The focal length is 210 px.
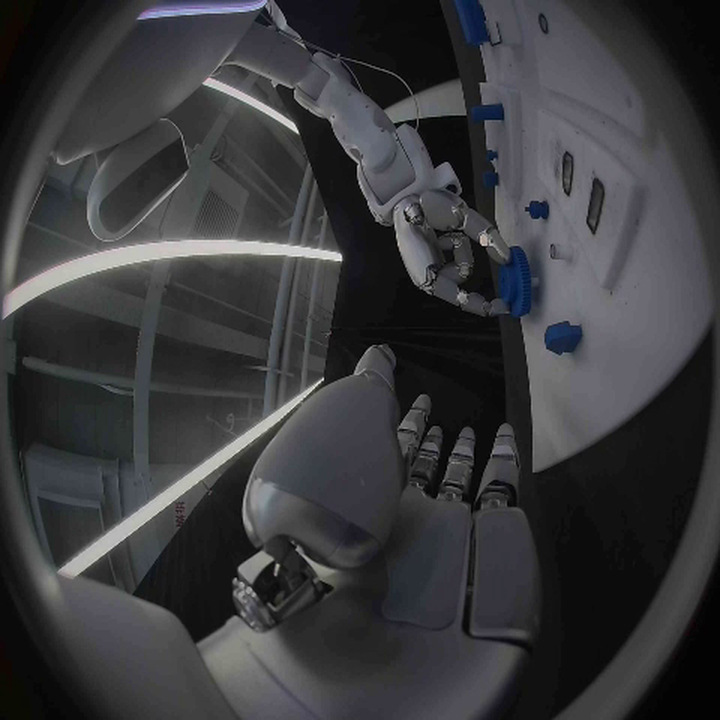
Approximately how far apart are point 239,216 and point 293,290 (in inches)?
43.81

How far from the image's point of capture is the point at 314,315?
2605 mm

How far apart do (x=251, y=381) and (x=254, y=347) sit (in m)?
0.483

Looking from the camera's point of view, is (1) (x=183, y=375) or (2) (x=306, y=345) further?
(2) (x=306, y=345)

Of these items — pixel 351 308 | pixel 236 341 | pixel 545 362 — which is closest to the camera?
pixel 545 362

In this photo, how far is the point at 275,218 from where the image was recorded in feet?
8.598

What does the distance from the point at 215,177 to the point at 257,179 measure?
645 millimetres

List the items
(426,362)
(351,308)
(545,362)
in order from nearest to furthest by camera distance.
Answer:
(545,362), (426,362), (351,308)

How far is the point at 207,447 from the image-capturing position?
2.071 meters

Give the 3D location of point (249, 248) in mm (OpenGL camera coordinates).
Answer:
(-985, 778, -1501)

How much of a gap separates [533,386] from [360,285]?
142.9cm

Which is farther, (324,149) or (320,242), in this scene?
(320,242)

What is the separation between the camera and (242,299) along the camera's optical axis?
2.191m

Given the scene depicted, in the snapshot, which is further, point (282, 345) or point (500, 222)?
point (282, 345)

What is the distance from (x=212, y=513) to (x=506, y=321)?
3.678ft

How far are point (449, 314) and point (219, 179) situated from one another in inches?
113.81

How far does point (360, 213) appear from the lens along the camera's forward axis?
136.9 centimetres

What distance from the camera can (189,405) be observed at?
1894 mm

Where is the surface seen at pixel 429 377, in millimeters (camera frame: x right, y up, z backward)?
(313, -61, -949)

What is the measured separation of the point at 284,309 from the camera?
2323 millimetres

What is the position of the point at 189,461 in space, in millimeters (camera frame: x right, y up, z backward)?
(-2148, -988, -1859)

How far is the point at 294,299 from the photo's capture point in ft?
8.053

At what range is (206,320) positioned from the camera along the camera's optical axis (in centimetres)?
167.8
